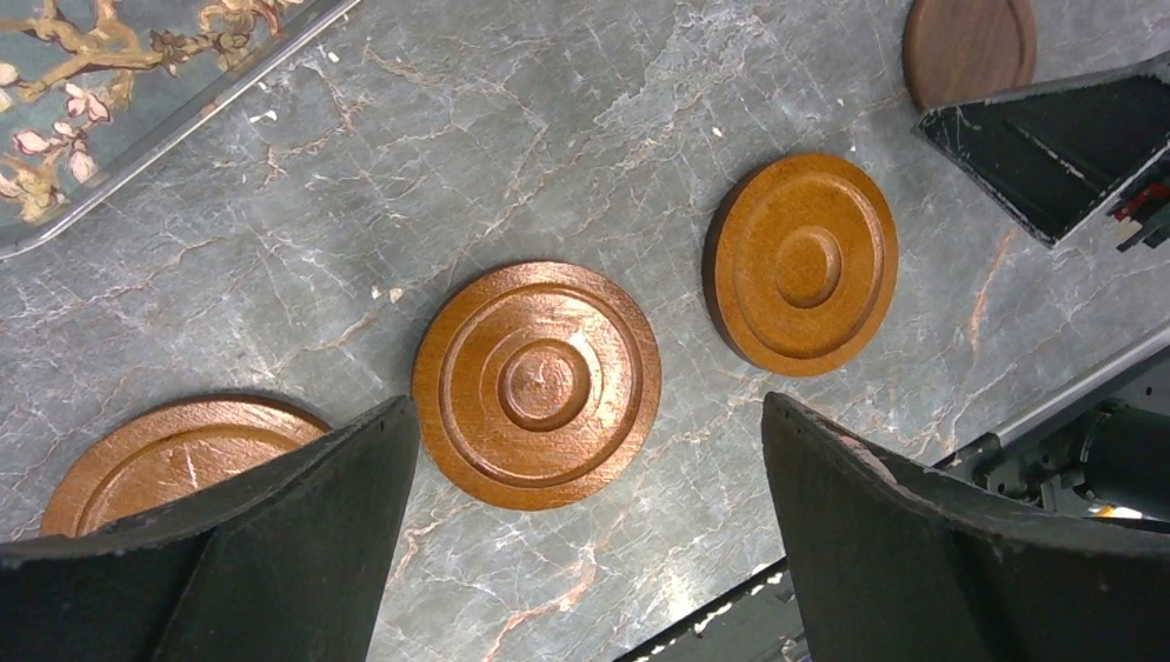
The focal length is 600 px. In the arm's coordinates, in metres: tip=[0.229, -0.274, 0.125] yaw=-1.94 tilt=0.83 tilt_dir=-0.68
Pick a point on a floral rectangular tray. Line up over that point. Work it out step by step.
Floral rectangular tray: at (123, 69)
Spot straight below the gripper: (507, 352)
Offset right in the image: about -0.128 m
Offset up in the image: about 0.103 m
Image right, in the arm's axes = (cos(yaw), sin(yaw)) = (cos(-1.94), sin(-1.94)) = (-0.361, -0.933)
Image up, in the arm's axes = (-sin(yaw), cos(yaw)) = (0.933, -0.361)
Move = offset right * image right + offset up * image up = -0.128 * (-0.361, -0.933) + 0.103 * (0.933, -0.361) = (0.142, 0.082) m
Target = tip + move = (0.229, -0.274) + (0.142, 0.082) = (0.371, -0.192) m
Distance to move = sqrt(0.142^2 + 0.082^2) = 0.164 m
Lined up before moving (within 0.02 m)? 0.164 >= 0.02, so no
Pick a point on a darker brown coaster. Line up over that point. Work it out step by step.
Darker brown coaster: at (538, 371)
Spot straight below the gripper: (507, 352)
Offset right in the image: about 0.014 m
Offset up in the image: about -0.009 m
Image right, in the arm's axes = (cos(yaw), sin(yaw)) = (cos(-1.94), sin(-1.94)) = (-0.361, -0.933)
Image up, in the arm's axes = (-sin(yaw), cos(yaw)) = (0.933, -0.361)
Move = offset right * image right + offset up * image up = 0.014 * (-0.361, -0.933) + (-0.009) * (0.933, -0.361) = (-0.013, -0.010) m
Target = tip + move = (0.229, -0.274) + (-0.013, -0.010) = (0.216, -0.284) m
Distance to move = sqrt((-0.013)^2 + (-0.010)^2) = 0.016 m
Lined up before moving (within 0.02 m)? 0.016 < 0.02, so yes
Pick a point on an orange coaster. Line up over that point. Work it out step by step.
Orange coaster: at (802, 237)
Spot straight below the gripper: (507, 352)
Offset right in the image: about 0.147 m
Offset up in the image: about 0.049 m
Image right, in the arm's axes = (cos(yaw), sin(yaw)) = (cos(-1.94), sin(-1.94)) = (-0.361, -0.933)
Image up, in the arm's axes = (-sin(yaw), cos(yaw)) = (0.933, -0.361)
Move = offset right * image right + offset up * image up = 0.147 * (-0.361, -0.933) + 0.049 * (0.933, -0.361) = (-0.007, -0.155) m
Target = tip + move = (0.229, -0.274) + (-0.007, -0.155) = (0.222, -0.429) m
Distance to move = sqrt((-0.007)^2 + (-0.155)^2) = 0.155 m
Lined up before moving (within 0.02 m)? 0.155 >= 0.02, so no
